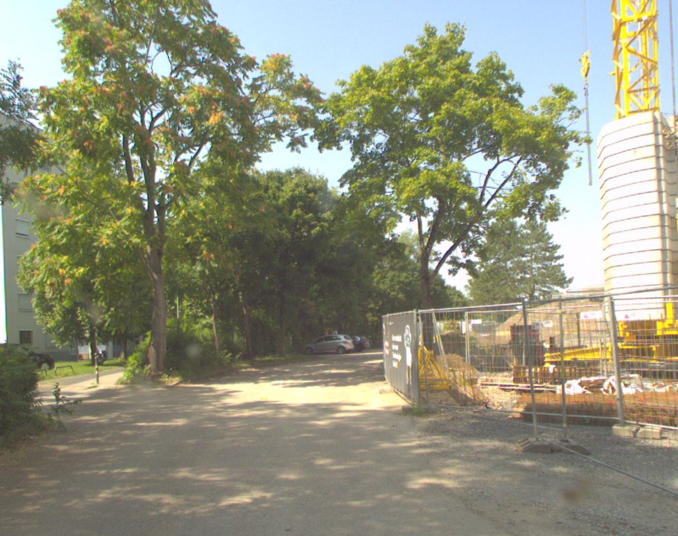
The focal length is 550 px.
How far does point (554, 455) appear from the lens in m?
6.90

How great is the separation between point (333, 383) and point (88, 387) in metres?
7.81

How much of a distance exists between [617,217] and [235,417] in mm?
10842

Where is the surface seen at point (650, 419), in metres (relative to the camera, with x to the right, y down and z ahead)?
(4.82, 2.37, 8.89)

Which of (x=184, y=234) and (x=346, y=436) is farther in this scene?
(x=184, y=234)

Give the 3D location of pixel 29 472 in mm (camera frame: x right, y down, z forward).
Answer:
(-3538, 2283, 5689)

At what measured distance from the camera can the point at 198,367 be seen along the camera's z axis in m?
19.4

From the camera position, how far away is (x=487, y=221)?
2066cm

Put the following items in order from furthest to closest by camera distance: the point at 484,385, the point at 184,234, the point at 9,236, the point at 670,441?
1. the point at 9,236
2. the point at 184,234
3. the point at 484,385
4. the point at 670,441

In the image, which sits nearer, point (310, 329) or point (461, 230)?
point (461, 230)

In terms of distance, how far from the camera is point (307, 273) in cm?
2911

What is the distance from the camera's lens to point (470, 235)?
74.2 feet

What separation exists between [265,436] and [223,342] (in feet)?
61.8

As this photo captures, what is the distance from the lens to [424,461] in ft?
21.4

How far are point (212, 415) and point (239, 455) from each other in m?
3.80

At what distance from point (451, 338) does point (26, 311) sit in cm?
3676

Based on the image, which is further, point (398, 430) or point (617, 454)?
point (398, 430)

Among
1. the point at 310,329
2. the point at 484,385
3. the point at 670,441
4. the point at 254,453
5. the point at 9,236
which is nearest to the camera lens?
the point at 254,453

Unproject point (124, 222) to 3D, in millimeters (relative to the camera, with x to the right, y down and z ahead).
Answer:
(-6613, -1350, 16556)

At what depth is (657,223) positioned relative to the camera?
14362 mm

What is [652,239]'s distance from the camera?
14.3 metres

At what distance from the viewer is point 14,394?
7785mm

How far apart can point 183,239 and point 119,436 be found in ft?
45.7
